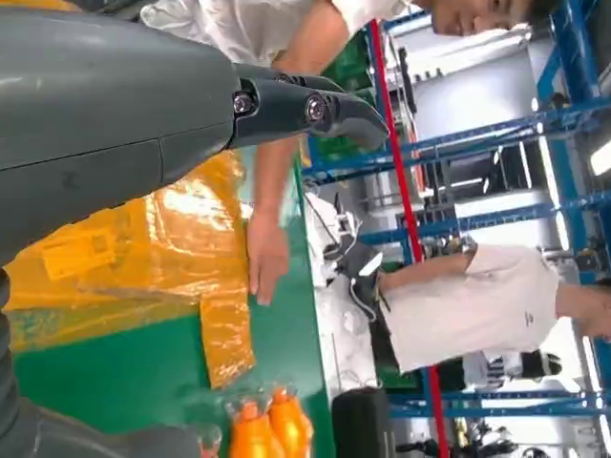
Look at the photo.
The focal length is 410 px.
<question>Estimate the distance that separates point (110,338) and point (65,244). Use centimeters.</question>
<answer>10.0</answer>
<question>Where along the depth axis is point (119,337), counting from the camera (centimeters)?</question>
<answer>38.6</answer>
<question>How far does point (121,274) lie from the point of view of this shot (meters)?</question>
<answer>0.383</answer>
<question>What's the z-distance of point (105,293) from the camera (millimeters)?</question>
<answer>362</answer>
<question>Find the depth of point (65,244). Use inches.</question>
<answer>13.2</answer>
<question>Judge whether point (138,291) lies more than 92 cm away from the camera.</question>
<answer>No</answer>
